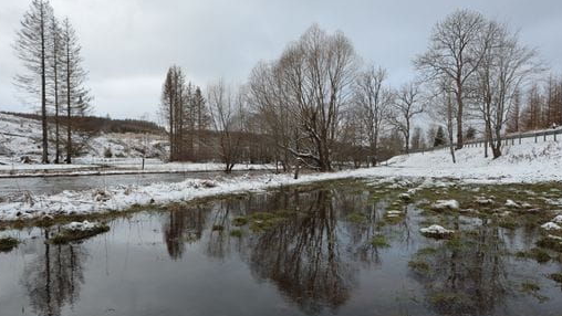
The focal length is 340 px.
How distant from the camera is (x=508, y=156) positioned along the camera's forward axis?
30.4m

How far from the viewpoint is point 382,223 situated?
1026cm

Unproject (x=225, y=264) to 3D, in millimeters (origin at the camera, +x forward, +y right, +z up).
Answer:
(6743, -1137, -2154)

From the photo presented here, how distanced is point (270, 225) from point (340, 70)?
91.1 feet

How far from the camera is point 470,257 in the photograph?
22.6 ft

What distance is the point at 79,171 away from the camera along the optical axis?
86.5 ft

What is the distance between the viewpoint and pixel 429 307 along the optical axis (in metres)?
4.87

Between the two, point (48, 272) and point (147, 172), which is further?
point (147, 172)

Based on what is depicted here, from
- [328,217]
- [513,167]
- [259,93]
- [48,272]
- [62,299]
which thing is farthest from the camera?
[259,93]

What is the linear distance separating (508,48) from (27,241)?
38.3 meters

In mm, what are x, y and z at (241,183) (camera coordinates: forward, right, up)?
(20045, -2377, -1554)

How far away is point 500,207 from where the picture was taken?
11.9 m

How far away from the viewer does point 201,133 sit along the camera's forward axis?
52.9 meters

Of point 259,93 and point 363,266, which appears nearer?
point 363,266

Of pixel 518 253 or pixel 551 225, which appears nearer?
pixel 518 253

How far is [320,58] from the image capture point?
1336 inches

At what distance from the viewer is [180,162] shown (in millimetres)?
46606

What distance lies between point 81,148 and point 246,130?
68.9 ft

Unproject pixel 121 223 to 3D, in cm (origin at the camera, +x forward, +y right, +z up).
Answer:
(983, -478, -196)

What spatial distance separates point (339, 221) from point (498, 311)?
6172mm

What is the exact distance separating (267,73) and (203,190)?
20.9 m

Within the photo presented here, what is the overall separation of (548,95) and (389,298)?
68.2m

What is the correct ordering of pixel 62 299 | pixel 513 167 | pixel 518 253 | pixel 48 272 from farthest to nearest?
pixel 513 167 > pixel 518 253 > pixel 48 272 > pixel 62 299
